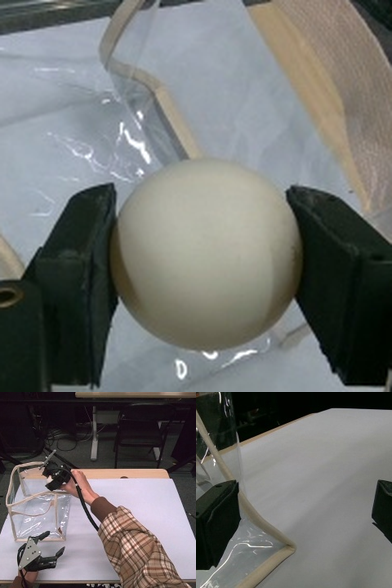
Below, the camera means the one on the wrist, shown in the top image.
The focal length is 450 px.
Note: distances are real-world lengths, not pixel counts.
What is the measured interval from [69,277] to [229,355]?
8.91 inches

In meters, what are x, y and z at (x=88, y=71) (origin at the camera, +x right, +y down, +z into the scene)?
(-0.080, -0.092, 0.329)

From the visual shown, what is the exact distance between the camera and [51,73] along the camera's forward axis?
32.2 centimetres

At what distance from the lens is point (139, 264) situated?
0.084 metres

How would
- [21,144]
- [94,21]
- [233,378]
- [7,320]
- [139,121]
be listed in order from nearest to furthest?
[7,320], [233,378], [21,144], [139,121], [94,21]

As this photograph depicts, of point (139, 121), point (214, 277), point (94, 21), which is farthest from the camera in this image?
point (94, 21)

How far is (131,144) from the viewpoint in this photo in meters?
0.317

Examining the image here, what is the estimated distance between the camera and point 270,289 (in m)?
0.084

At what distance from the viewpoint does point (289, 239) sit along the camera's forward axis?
0.088 m

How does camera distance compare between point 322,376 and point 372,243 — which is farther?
point 322,376

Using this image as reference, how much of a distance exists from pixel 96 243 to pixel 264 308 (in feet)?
0.108

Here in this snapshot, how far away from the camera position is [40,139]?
0.301m

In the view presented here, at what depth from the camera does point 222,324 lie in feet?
0.271

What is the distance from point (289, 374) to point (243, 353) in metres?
0.031

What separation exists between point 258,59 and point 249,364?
239 millimetres

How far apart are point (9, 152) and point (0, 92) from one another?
48mm

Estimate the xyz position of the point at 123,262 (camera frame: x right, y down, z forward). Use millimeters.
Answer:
(-14, 13, 86)

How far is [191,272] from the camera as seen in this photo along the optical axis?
3.19 inches

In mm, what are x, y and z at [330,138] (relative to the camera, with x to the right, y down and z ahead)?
(108, -47, 373)

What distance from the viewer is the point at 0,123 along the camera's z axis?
0.979 ft

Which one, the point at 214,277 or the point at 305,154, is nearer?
the point at 214,277

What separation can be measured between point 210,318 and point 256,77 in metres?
0.314

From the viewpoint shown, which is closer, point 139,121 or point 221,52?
point 139,121
